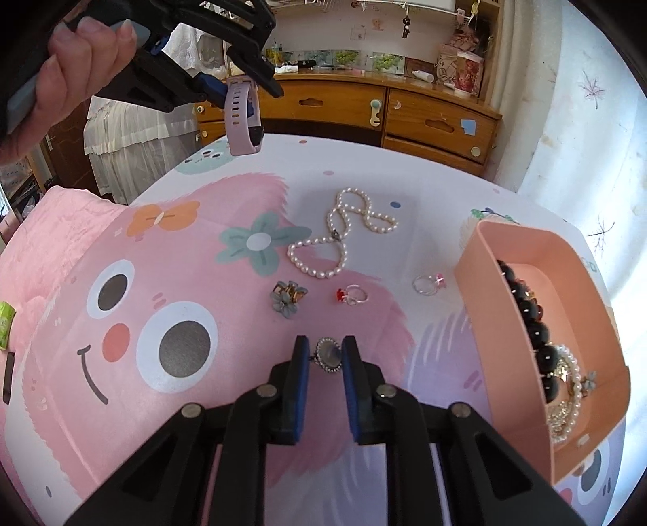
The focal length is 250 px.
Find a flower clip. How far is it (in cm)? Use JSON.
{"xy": [287, 298], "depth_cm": 15.1}
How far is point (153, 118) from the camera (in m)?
0.77
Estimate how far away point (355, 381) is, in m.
0.08
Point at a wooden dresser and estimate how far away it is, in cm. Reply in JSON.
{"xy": [404, 112], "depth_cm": 57.9}
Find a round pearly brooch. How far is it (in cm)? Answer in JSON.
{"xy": [327, 356], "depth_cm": 12.8}
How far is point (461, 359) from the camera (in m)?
0.14
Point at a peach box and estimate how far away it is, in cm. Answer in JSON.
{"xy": [477, 251], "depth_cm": 14.2}
